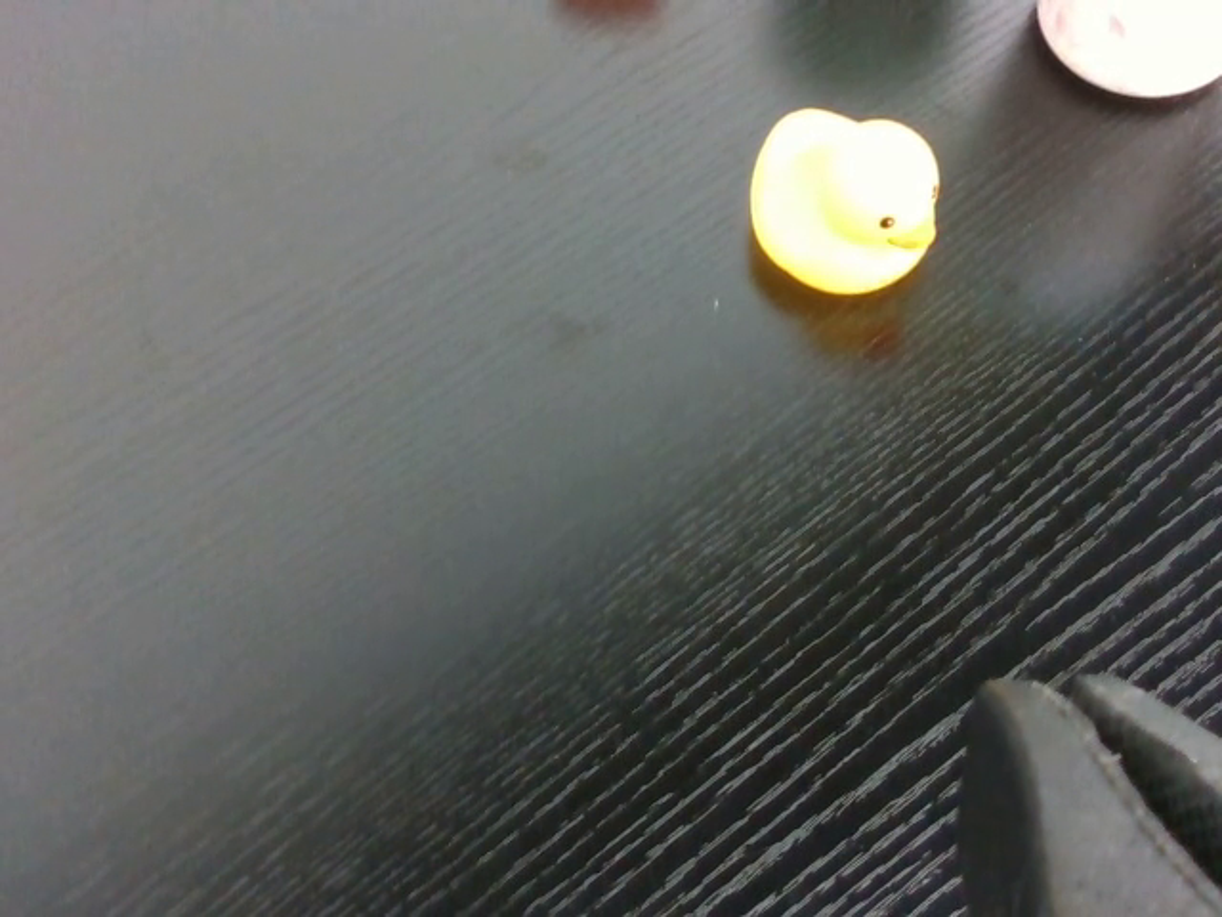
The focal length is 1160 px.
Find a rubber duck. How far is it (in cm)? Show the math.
Pixel: (842, 197)
Edges: (831, 292), (856, 120)
Size in the image = √((856 − 831)² + (292 − 120)²) = 174 px
Physical size ≈ 4.4 cm
Depth = focal length × physical size / size in the image = 1160 × 4.4 / 174 = 29.3 cm
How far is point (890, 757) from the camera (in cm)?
26.3
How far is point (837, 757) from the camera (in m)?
0.263
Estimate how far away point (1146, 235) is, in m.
0.312
